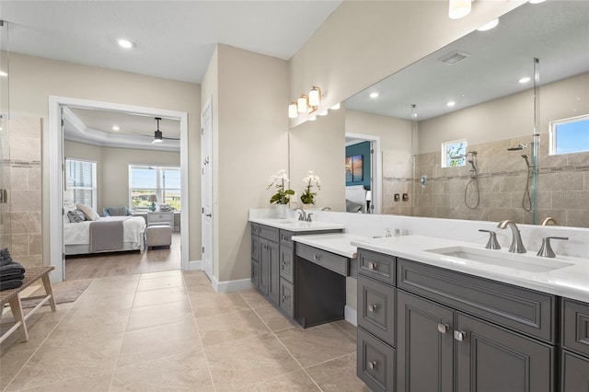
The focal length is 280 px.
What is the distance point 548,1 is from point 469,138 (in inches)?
26.5

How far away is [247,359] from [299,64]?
123 inches

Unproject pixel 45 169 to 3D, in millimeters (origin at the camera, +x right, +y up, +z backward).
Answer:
(-3199, 337, -3594)

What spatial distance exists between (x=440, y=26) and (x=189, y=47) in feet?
9.29

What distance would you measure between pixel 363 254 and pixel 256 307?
1688mm

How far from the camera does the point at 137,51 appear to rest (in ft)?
11.3

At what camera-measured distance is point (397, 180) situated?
6.93ft

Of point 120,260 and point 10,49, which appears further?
point 120,260

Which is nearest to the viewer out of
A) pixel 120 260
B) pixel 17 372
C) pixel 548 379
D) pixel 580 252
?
pixel 548 379

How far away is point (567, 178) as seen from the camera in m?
1.23

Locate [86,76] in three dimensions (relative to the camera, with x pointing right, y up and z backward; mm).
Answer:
(-2814, 1609, -3775)

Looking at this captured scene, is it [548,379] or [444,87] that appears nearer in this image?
[548,379]

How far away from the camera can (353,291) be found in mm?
2463

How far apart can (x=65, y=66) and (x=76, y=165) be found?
4.63 m

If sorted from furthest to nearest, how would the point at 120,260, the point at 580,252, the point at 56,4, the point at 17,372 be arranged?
the point at 120,260 → the point at 56,4 → the point at 17,372 → the point at 580,252

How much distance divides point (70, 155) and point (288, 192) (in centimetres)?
689

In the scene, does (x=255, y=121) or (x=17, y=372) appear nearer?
(x=17, y=372)

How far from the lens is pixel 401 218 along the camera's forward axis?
2.04m

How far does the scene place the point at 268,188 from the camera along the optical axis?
352 cm

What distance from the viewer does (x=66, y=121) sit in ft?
18.9

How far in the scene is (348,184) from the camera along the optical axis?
8.61 ft

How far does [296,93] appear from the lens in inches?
136

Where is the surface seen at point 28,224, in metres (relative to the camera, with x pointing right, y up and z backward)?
(-3.32, -0.36, -3.48)
